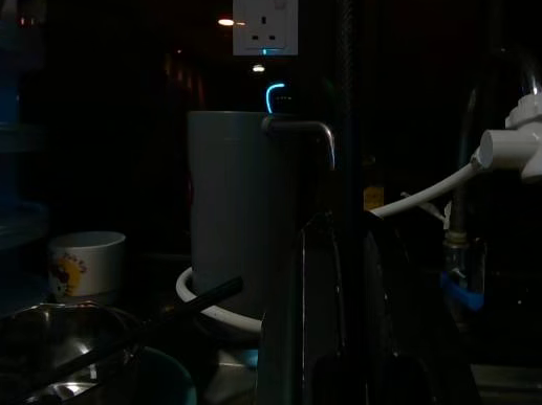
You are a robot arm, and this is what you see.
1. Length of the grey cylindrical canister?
203 mm.
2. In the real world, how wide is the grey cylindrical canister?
109 mm.
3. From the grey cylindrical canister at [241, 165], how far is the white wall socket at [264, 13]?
206 mm.
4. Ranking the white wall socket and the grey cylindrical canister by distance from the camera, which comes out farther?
The white wall socket.
